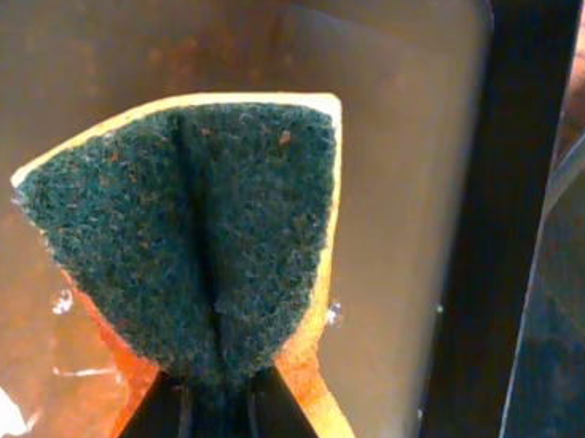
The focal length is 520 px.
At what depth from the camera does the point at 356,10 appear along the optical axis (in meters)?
0.18

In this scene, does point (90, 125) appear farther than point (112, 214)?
Yes

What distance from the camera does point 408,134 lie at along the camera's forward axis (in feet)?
0.63

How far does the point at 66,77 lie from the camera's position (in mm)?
156

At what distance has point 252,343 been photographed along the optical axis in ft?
0.26

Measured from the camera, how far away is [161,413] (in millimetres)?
68

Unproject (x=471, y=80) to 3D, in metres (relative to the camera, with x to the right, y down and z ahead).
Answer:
(0.064, -0.051, 0.197)

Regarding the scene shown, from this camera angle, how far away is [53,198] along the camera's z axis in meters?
0.07

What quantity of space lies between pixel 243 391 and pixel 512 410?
0.17 meters

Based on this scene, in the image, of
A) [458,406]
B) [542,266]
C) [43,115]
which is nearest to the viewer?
[43,115]

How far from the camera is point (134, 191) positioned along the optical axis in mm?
73

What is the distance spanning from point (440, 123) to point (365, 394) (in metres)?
0.10

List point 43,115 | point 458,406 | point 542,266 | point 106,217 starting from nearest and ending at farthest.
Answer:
point 106,217 < point 43,115 < point 458,406 < point 542,266

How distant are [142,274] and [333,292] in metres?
0.12

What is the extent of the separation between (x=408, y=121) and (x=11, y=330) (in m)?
0.15

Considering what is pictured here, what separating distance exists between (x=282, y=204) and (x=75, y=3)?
12.4 centimetres

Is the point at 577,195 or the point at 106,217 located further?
the point at 577,195

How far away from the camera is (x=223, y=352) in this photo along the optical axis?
0.08 meters

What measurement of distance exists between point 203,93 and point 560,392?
0.578ft

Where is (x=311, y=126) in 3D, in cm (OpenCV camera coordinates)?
(0.2, -1.3, 7.3)

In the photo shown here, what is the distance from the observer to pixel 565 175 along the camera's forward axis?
0.20 metres

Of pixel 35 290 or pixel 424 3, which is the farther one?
pixel 424 3

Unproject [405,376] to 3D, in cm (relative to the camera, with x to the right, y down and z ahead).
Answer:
(3.9, 5.6, 19.5)
